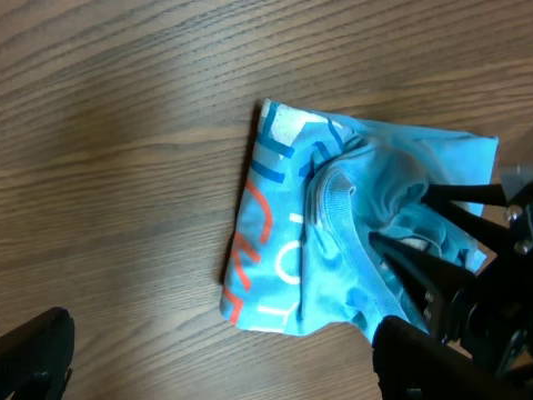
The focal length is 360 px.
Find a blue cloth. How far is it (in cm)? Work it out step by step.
Location: (342, 172)
Edges: (239, 211), (478, 250)
Size in pixels = sqrt((478 - 239)^2 + (250 - 211)^2) = 242 px
Physical size: about 20.4 cm
Distance from the camera = focal length * physical size / size in pixels = 360 * 20.4 / 242 = 30.3 cm
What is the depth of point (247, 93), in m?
0.289
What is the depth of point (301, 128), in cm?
27.2
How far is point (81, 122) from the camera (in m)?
0.275
